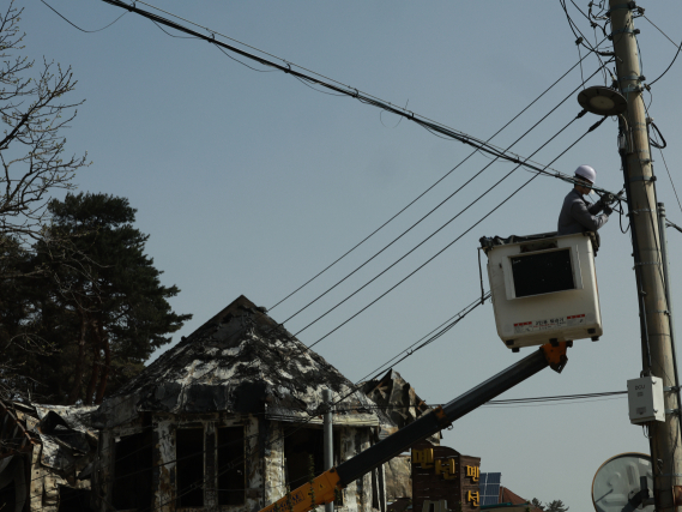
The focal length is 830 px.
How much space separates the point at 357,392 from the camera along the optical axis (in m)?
17.5

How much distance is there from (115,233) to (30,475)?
16352 millimetres

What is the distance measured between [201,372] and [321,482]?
5.73 metres

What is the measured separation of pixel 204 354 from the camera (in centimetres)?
1734

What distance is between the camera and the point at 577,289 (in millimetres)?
9248

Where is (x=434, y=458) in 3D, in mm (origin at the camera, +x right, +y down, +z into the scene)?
(1818, 3940, 16113)

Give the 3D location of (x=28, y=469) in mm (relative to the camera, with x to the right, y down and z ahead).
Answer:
(-8168, 5571, 21607)

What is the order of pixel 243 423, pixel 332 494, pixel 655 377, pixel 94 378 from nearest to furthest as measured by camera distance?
pixel 655 377 → pixel 332 494 → pixel 243 423 → pixel 94 378

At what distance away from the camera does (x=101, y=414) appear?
17020 millimetres

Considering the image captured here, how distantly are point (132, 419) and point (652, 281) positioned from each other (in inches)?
428

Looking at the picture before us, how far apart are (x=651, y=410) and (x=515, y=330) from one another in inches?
66.2

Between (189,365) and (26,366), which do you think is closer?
(189,365)

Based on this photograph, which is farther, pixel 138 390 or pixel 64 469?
pixel 64 469

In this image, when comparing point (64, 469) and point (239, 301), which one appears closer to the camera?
point (239, 301)

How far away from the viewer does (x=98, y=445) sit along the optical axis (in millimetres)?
17504

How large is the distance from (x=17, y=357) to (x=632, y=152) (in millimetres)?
29617

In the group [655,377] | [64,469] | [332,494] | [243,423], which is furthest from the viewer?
[64,469]

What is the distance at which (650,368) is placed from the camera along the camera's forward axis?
29.7ft

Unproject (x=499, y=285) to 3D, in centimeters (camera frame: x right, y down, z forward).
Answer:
(184, 35, 964)

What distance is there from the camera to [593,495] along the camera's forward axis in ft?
30.2

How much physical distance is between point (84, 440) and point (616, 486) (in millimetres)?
17399

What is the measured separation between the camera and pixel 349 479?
1166 centimetres

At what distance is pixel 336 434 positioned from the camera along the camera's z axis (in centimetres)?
1708
